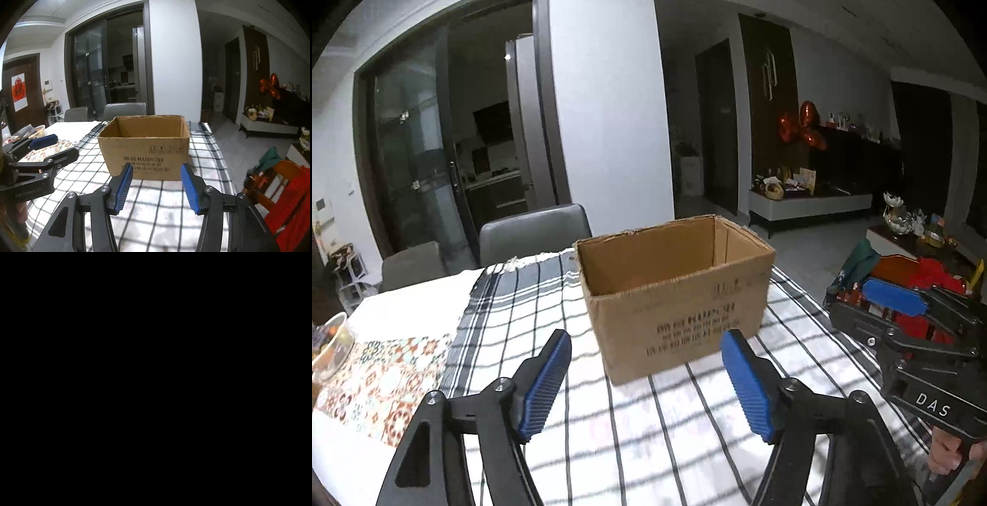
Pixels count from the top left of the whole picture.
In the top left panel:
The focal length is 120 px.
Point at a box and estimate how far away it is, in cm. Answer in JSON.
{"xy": [145, 146], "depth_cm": 27.8}
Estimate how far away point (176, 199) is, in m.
0.28
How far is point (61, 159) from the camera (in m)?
0.11
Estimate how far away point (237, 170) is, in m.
1.24
